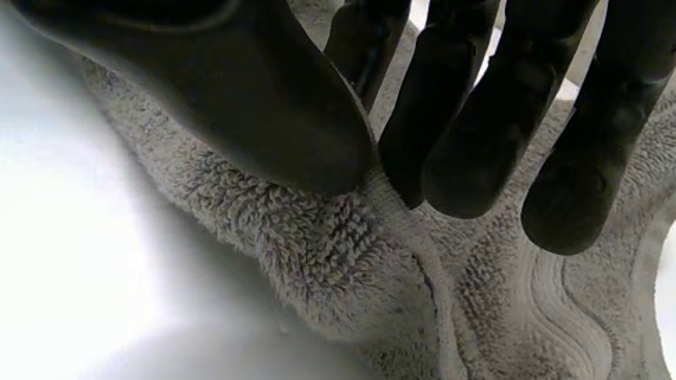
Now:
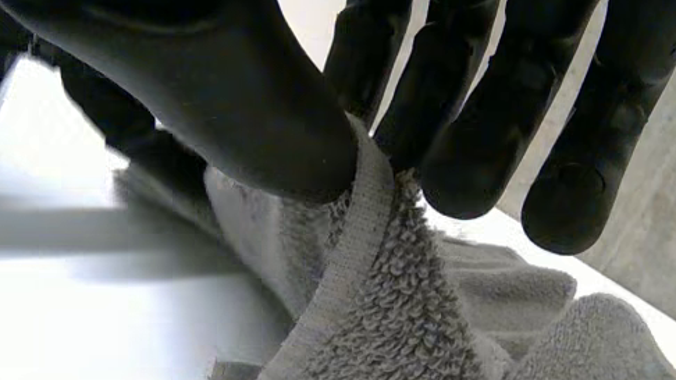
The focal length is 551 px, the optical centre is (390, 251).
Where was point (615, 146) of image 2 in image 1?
on the gripper
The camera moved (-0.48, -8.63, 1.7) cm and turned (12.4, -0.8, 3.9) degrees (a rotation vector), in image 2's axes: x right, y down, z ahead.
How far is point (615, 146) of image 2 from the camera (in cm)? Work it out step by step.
In image 1: it moves with the camera, so can't triangulate
Estimated depth ≈ 11.3 cm
